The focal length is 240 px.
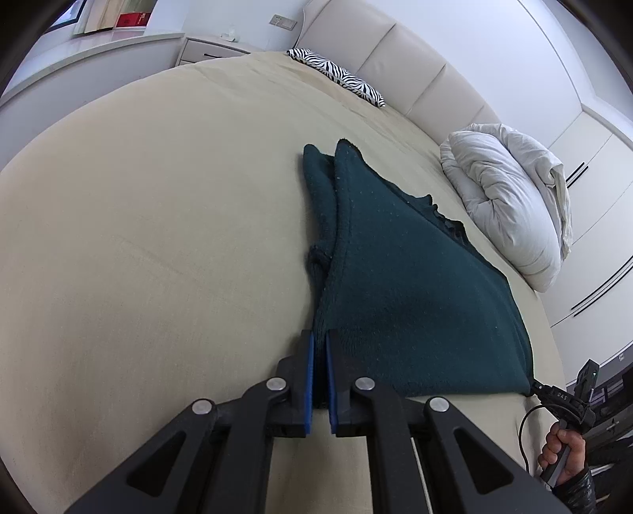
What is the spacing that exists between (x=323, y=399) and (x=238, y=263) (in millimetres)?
84

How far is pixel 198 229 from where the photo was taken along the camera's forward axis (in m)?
0.126

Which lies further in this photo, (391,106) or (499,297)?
(391,106)

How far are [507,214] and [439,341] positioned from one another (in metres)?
0.604

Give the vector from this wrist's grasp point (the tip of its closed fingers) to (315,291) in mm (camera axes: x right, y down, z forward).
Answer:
(0, -24, 16)

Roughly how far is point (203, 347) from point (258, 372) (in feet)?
0.090

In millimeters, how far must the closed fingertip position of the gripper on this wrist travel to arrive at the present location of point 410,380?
74

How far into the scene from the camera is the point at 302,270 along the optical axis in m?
0.151

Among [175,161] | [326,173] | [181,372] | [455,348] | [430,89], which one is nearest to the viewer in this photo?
[181,372]

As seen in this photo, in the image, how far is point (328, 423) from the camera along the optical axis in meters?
0.105

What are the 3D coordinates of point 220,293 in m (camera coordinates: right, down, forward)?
(-0.048, 0.010, 0.114)

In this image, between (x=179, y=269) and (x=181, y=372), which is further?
(x=179, y=269)

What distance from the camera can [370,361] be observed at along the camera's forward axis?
137mm

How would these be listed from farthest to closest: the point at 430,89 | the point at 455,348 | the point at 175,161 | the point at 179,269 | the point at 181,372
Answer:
the point at 430,89 → the point at 455,348 → the point at 175,161 → the point at 179,269 → the point at 181,372

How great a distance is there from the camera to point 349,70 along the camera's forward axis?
1.166m

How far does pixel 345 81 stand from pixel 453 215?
101.8 centimetres

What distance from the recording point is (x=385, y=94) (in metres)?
1.270

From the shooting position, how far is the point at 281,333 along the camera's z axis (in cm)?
12.0

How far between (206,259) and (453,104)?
1.964 metres

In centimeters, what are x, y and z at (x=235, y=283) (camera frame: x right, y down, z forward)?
(-4.2, 0.5, 12.1)

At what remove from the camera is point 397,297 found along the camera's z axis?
0.569 ft

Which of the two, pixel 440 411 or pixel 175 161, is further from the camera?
pixel 175 161

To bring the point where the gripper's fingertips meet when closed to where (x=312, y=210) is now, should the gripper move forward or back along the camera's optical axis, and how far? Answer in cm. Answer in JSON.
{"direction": "forward", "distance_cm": 6.1}

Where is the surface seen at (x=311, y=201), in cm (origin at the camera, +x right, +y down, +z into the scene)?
(-0.4, -6.1, 19.6)

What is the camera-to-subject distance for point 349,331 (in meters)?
0.140

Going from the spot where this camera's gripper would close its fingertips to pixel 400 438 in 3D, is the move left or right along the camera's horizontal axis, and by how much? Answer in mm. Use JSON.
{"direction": "right", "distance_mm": 23}

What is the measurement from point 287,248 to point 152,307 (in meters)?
0.090
